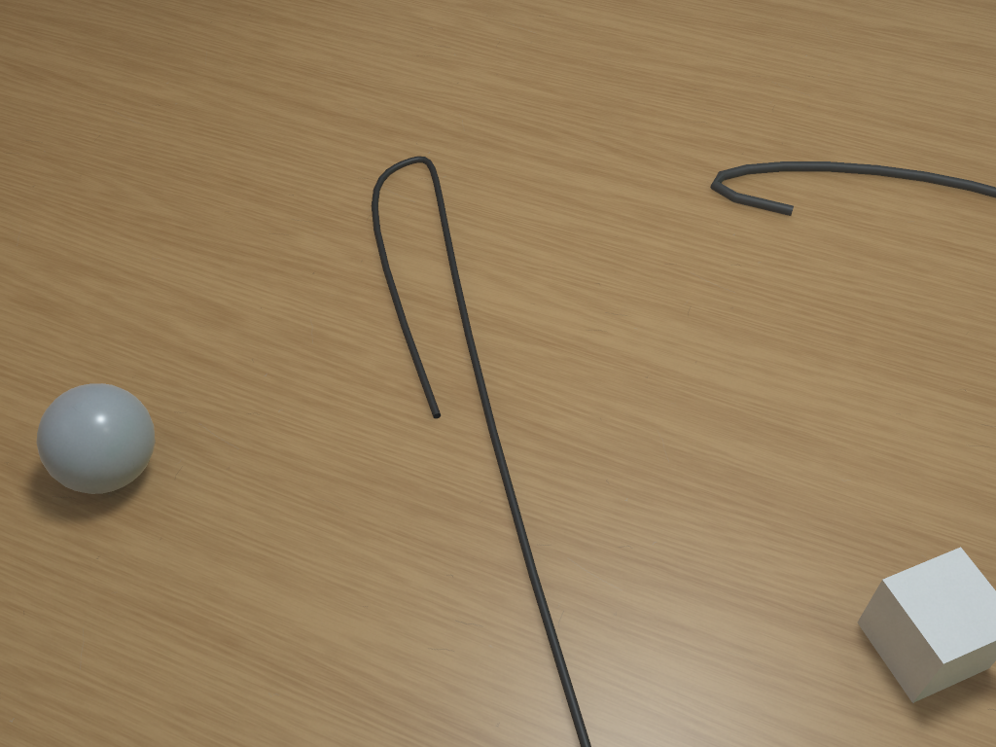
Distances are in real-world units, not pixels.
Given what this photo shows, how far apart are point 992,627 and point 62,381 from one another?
0.371 meters

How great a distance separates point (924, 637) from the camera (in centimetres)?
32.6

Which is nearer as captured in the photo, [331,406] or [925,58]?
[331,406]

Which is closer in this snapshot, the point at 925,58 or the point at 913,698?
the point at 913,698

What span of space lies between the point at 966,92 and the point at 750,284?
0.670 ft

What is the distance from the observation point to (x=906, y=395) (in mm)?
429

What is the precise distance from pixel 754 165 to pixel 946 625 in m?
0.266

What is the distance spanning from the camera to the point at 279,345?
1.475 feet

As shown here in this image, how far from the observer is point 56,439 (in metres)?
0.372

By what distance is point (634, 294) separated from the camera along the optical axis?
0.468 m

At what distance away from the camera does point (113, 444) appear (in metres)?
0.375

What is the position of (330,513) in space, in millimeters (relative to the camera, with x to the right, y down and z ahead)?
(-65, 54, 395)

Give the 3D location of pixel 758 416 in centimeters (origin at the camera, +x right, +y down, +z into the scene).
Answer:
(10.8, 1.8, 42.3)

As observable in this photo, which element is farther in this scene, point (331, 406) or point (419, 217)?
point (419, 217)

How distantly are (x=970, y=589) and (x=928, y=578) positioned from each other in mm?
13

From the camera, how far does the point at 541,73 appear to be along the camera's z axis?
0.579 meters

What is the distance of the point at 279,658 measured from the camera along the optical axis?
357 mm
